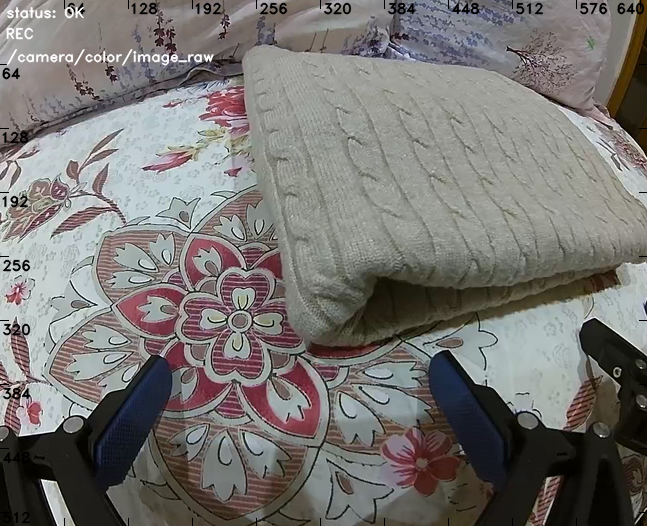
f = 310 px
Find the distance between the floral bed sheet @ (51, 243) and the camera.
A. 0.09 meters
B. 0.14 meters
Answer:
B
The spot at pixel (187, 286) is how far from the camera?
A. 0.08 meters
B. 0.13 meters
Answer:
B
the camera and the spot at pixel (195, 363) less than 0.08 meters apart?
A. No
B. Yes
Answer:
A
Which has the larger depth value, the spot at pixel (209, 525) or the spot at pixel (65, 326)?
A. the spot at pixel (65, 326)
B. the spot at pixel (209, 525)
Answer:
A
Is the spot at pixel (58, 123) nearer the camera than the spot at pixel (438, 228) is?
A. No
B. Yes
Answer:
A
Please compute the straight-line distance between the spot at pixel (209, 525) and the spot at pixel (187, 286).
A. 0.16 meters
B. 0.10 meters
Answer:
B
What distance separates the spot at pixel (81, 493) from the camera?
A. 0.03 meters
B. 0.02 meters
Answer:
A
